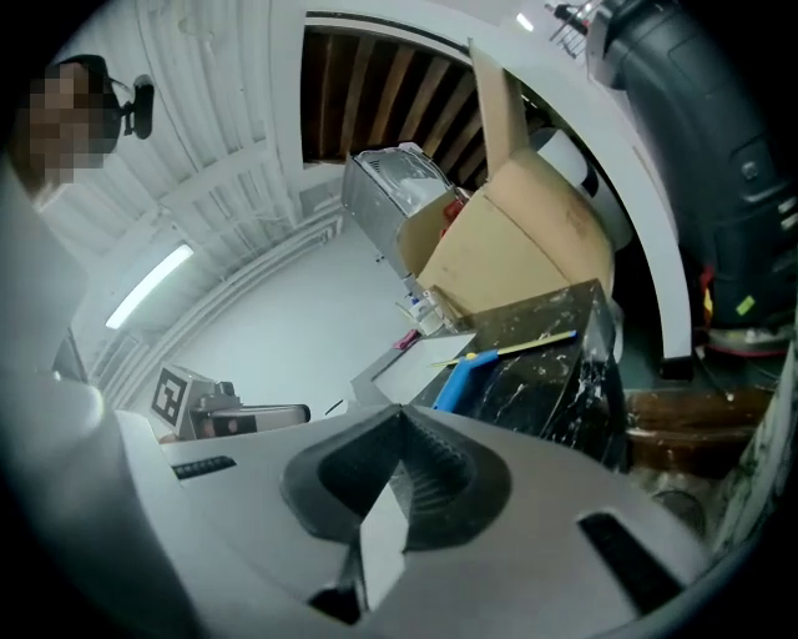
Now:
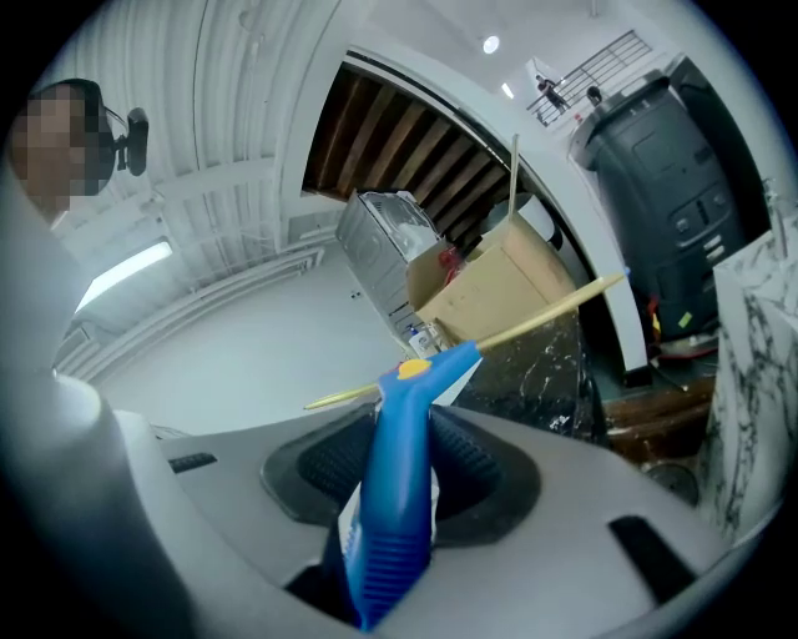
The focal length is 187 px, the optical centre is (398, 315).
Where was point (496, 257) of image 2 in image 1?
[482, 210]
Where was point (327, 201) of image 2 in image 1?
[333, 168]
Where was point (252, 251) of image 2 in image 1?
[272, 231]
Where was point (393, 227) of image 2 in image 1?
[394, 185]
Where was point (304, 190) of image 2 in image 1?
[307, 162]
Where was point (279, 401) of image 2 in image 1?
[315, 367]
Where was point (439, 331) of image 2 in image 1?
[437, 299]
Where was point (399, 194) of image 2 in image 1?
[401, 146]
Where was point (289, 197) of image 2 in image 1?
[293, 173]
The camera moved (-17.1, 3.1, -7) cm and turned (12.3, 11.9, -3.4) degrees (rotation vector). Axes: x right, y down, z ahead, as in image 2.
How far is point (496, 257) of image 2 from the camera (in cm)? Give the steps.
Same point in image 1: (482, 210)
Lens distortion: too large to triangulate
Depth ≈ 47.9 cm
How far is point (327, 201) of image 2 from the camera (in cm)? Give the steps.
Same point in image 1: (333, 168)
Lens distortion: too large to triangulate
Depth ≈ 187.4 cm
